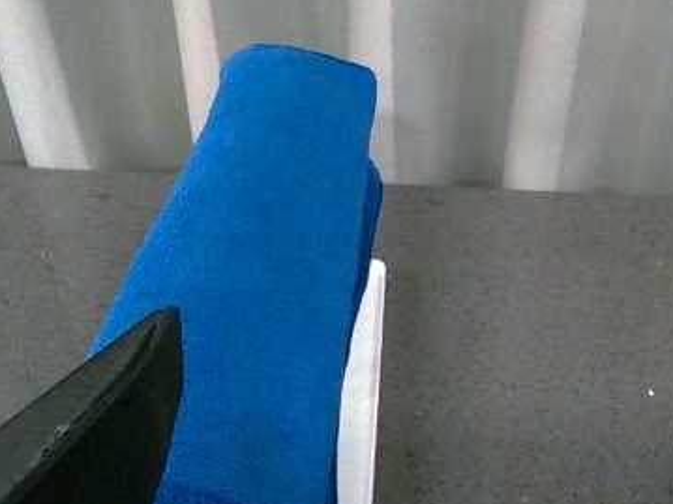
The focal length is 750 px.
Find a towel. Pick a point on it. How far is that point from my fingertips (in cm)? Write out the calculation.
Where the fingertips would meet: at (479, 341), depth ≈ 10.2 cm
Towel: at (257, 246), depth ≈ 33.3 cm
Ahead = object depth - fingertip depth = 33.3 - 10.2 = 23.1 cm
Right of the fingertips ≈ -7.8 cm
Down from the fingertips ≈ 0.6 cm
Distance = sqrt(ahead^2 + right^2 + down^2) = sqrt(23.1^2 + (-7.8)^2 + 0.6^2) = 24.4 cm
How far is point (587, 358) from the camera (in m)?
0.500
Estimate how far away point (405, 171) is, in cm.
67.9
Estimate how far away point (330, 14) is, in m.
0.632
